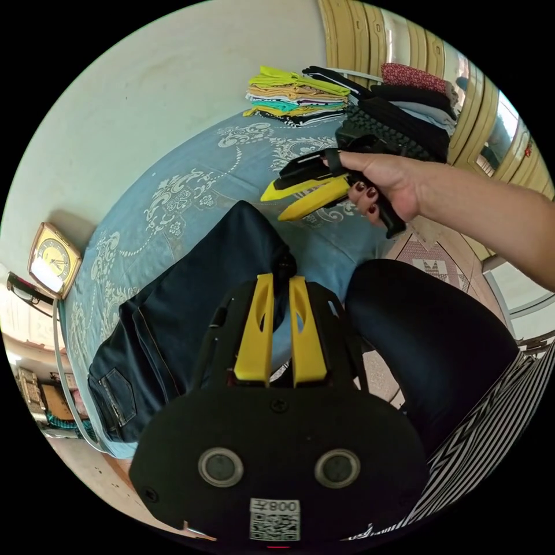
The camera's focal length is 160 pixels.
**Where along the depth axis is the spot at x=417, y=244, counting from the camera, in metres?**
Approximately 1.018 metres.

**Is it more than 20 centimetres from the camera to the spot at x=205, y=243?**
Yes.

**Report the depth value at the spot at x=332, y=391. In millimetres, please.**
Approximately 51 millimetres.

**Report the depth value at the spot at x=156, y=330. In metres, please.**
Approximately 0.341 metres.

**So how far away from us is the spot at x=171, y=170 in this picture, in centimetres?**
Approximately 58.8 centimetres.

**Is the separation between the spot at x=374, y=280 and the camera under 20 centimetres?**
No.

